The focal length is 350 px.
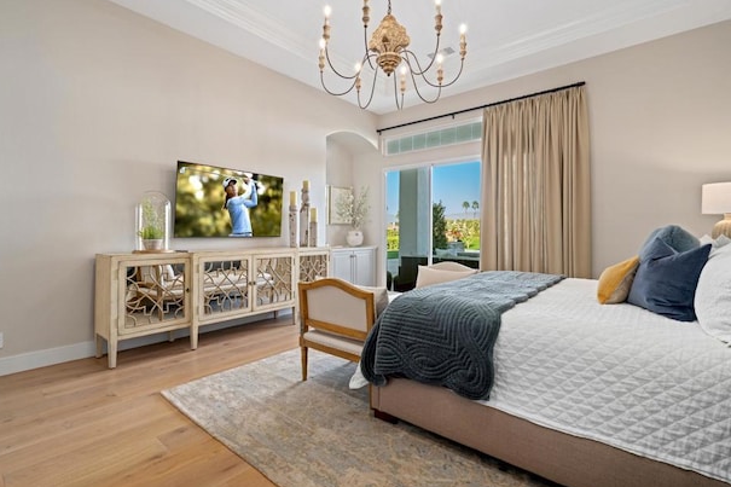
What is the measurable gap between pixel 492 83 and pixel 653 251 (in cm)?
335

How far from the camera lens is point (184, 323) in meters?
3.15

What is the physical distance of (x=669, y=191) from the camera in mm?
3430

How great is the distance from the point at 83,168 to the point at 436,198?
4.15 m

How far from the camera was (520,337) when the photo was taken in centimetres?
157

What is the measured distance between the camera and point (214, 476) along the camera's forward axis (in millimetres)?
1550

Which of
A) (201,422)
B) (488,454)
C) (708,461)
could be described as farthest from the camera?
(201,422)

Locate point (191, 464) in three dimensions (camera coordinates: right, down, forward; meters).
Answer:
(-0.80, 1.02, 1.63)

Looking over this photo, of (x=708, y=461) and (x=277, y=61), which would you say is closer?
(x=708, y=461)

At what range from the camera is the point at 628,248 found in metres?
3.64

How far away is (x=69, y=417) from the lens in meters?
2.02

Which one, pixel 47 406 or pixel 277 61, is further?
pixel 277 61

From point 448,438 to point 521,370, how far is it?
520 mm

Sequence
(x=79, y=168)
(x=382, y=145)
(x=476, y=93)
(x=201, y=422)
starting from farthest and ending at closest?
(x=382, y=145) → (x=476, y=93) → (x=79, y=168) → (x=201, y=422)

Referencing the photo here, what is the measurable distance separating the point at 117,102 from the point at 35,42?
607 mm

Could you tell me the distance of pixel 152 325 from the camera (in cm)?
294

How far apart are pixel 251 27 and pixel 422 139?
110 inches

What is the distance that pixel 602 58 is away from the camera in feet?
12.3

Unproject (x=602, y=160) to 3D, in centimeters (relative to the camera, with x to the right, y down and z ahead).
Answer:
(255, -90, 379)

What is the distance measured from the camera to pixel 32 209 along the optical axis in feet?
8.74

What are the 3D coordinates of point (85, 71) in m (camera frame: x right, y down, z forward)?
(-2.32, -1.42, 2.87)

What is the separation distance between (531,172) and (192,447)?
13.5 feet

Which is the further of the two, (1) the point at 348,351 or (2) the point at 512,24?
(2) the point at 512,24
